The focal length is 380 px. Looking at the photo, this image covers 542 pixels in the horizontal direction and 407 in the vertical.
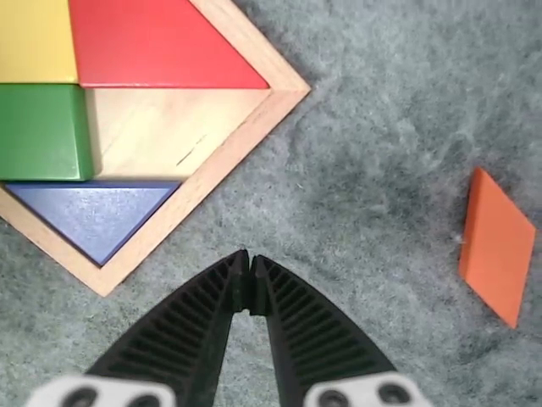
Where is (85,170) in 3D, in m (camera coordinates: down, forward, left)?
(-0.013, 0.147, 0.075)

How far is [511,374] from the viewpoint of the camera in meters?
0.181

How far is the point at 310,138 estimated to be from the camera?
15.2 centimetres

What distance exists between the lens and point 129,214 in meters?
0.151

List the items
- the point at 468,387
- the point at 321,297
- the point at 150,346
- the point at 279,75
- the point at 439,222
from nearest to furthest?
1. the point at 150,346
2. the point at 321,297
3. the point at 279,75
4. the point at 439,222
5. the point at 468,387

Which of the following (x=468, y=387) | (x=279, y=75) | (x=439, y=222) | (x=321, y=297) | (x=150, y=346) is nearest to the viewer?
(x=150, y=346)

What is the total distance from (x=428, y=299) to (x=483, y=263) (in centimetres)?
2.9

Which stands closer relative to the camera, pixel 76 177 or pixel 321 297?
pixel 321 297

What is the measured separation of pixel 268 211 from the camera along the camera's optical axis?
161 millimetres

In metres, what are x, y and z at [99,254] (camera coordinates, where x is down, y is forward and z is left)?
(0.021, 0.156, 0.073)

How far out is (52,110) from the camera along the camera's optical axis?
13.9 cm

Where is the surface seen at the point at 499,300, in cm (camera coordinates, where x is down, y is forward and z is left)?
(4.1, 16.4, -9.4)

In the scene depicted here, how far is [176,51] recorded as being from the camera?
0.442 feet

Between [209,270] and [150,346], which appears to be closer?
[150,346]

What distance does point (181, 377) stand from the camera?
0.079m

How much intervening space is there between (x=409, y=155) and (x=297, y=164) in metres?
0.045

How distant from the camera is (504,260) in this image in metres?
0.159

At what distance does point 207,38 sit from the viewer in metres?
0.134

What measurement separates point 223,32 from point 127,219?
0.079 m

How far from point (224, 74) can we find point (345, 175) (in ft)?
0.199

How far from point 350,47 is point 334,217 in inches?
2.62

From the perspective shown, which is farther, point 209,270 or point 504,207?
point 504,207

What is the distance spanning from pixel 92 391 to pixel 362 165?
4.67 inches
